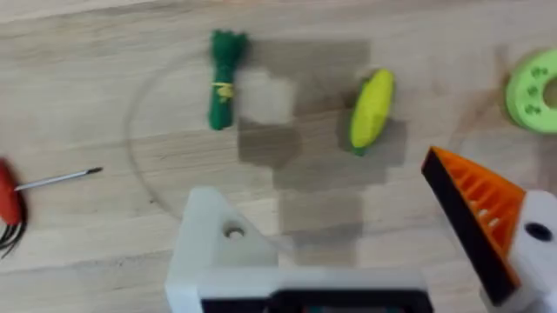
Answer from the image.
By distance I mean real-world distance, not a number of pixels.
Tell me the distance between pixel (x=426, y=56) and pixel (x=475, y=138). Between pixel (x=426, y=56) and pixel (x=475, y=138), the distance is 0.109 m.
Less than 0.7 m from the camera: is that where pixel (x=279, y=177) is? Yes.
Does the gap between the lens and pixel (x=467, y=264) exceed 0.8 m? No.
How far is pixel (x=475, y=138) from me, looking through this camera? Pixel (x=475, y=138) lies at roughly 0.361 m from the camera.
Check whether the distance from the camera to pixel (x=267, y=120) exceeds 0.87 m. No.
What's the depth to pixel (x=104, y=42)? In camera coordinates, pixel (x=104, y=42) has a depth of 0.357 m.
